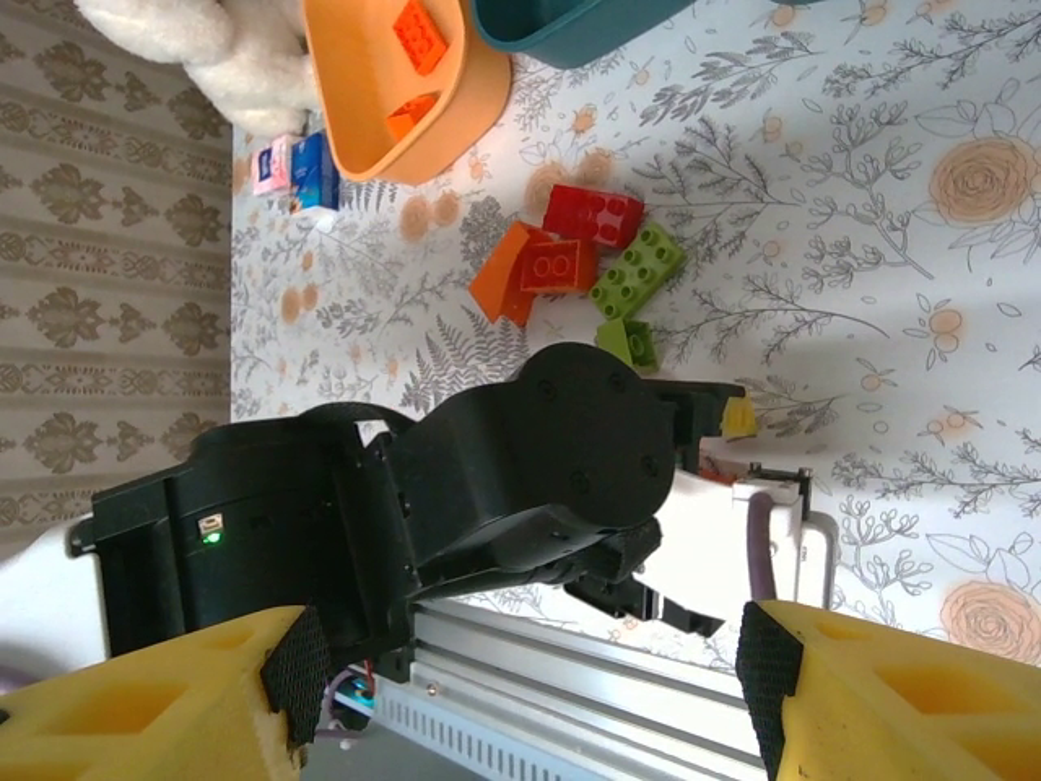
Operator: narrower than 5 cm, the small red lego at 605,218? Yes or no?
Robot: Yes
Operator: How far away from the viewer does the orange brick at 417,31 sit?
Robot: Roughly 52.5 cm
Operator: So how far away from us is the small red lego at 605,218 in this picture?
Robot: Roughly 40.0 cm
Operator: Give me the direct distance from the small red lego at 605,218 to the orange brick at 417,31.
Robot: Roughly 26.8 cm
